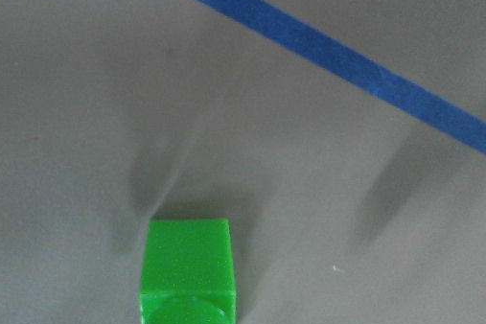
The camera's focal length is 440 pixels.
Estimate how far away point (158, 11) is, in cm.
14.3
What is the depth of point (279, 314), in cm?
18.9
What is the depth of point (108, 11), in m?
0.14
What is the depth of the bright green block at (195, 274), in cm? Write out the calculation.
Real span ≈ 3.1 cm
Edge pixels: (141, 274), (234, 274)
Apparent span = 234 - 141 = 93 px
Distance from the camera = focal length * real span / apparent span = 440 * 3.1 / 93 = 14.7 cm
